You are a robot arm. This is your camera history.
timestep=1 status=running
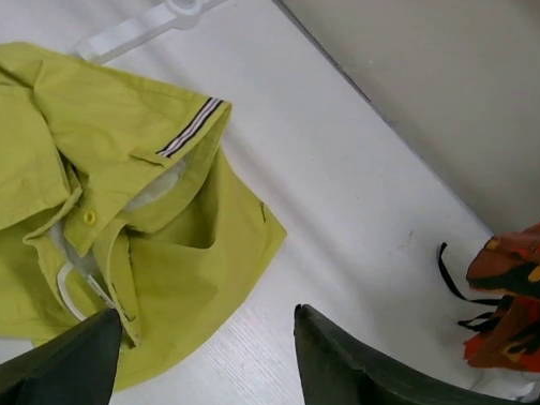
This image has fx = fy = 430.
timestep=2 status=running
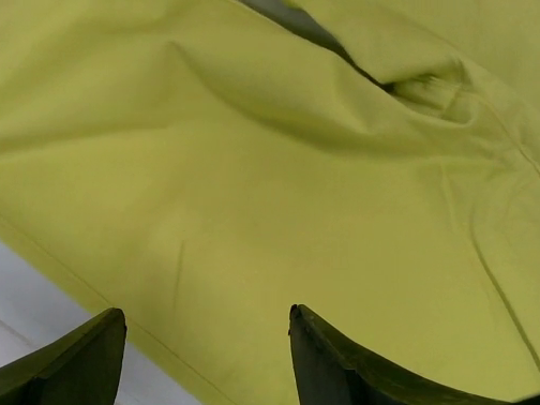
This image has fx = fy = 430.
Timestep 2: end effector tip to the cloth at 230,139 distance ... 14.7 centimeters
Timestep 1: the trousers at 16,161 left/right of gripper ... Left
